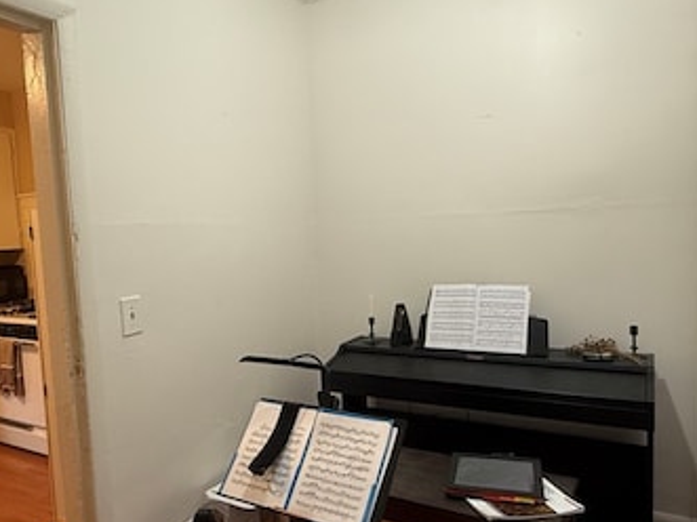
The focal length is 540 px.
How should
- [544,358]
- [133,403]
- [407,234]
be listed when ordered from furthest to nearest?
[407,234]
[544,358]
[133,403]

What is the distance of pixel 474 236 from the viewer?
102 inches

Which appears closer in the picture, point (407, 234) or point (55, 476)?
point (55, 476)

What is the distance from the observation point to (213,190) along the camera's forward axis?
2276 millimetres

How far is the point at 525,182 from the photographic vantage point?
2469 millimetres

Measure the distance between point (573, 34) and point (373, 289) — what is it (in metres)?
1.48

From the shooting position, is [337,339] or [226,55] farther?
[337,339]

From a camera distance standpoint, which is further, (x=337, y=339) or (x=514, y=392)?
(x=337, y=339)

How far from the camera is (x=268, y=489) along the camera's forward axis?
1.38 meters

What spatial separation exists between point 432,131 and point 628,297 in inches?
45.6

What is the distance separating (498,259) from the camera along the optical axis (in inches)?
100

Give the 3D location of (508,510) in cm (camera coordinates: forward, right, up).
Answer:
(156, 47, -73)

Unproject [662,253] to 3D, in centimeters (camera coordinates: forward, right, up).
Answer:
(224, 128, 3)

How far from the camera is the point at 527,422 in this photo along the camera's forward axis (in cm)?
245

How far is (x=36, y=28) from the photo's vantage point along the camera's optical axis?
1650 millimetres

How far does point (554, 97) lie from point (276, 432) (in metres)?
1.86

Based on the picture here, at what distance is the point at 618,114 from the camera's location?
2282 mm

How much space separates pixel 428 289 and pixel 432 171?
0.58 metres

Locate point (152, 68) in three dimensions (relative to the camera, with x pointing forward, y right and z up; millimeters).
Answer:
(1989, -723, 705)

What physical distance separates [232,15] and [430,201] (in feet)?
4.08

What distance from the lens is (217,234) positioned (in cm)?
230

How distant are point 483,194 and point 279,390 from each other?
1377 mm

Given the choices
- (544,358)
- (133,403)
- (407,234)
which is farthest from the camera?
(407,234)
